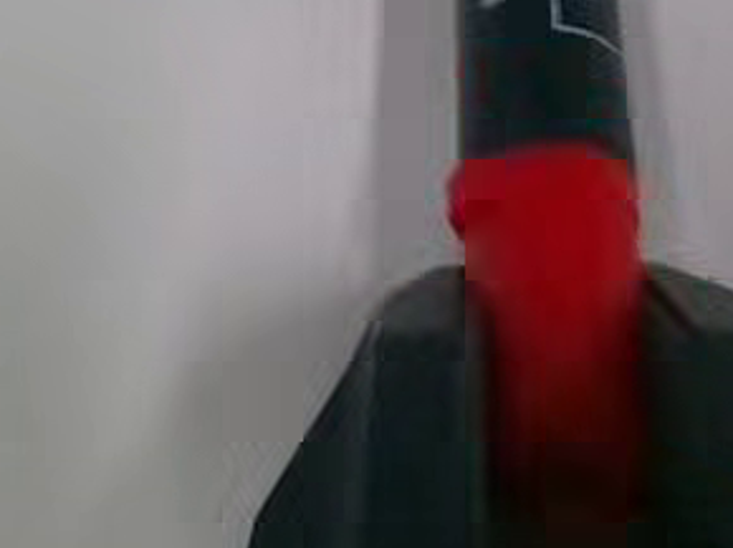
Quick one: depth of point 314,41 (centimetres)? It's about 12.4 cm away.
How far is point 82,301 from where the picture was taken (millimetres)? 112 mm, roughly.
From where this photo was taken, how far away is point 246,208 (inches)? 4.5 in from the camera.
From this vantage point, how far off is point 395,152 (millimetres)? 115 mm, roughly.
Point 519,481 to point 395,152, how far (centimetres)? Somewhere around 4.8 cm.
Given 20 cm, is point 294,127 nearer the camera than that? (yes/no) Yes
